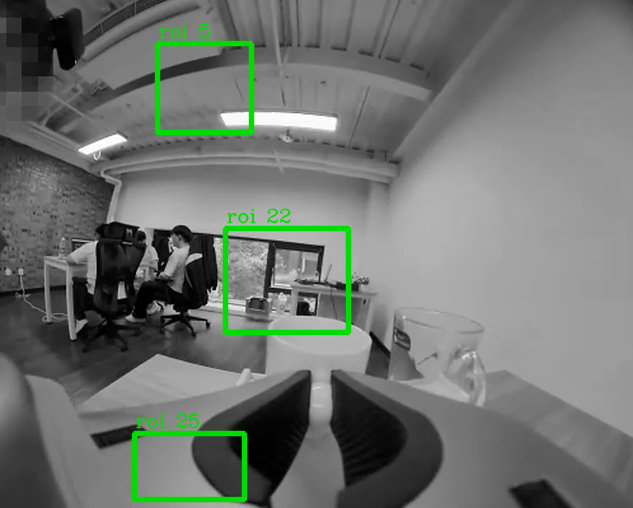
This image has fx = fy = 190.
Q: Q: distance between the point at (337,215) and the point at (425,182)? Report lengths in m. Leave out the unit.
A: 1.75
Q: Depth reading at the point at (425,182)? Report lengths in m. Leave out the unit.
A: 1.83
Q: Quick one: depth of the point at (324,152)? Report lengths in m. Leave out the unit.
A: 2.79
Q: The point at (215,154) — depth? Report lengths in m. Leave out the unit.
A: 2.92
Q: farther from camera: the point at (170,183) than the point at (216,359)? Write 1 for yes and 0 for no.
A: 1
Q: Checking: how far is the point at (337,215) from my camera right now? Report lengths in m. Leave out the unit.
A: 3.41
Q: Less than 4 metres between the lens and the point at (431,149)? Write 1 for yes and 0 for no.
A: 1
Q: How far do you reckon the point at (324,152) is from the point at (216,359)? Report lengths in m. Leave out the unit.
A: 3.04
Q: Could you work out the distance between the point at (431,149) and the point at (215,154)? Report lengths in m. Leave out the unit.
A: 3.17
